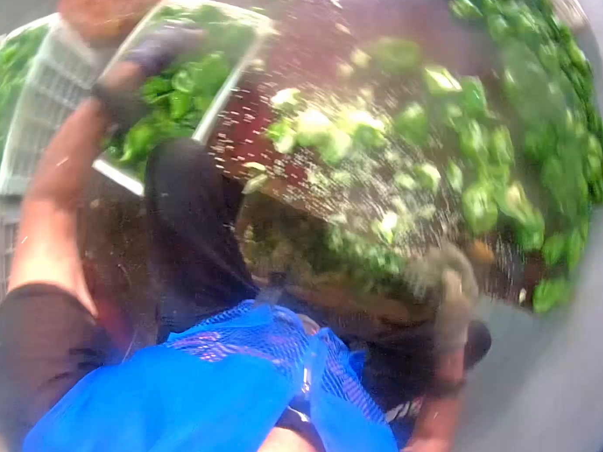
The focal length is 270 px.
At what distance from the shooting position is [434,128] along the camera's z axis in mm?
483

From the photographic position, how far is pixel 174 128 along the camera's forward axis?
0.555 meters

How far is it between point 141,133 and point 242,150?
1.074 feet

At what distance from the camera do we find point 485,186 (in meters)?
0.466

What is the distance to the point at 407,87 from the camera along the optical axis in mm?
474

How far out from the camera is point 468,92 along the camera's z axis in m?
0.425

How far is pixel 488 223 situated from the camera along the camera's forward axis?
1.558 ft

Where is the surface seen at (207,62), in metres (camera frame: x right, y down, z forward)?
(-0.205, -0.364, 0.492)

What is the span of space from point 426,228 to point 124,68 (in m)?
0.554

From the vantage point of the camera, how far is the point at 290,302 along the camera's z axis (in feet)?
1.552

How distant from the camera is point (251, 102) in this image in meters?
0.440

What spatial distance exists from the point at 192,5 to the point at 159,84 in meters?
0.259

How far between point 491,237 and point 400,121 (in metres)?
0.330

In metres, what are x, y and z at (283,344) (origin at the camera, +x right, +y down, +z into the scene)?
(-0.016, 0.124, 0.261)

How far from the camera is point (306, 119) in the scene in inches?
16.29

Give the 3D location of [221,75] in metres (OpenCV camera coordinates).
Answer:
(-0.175, -0.338, 0.517)
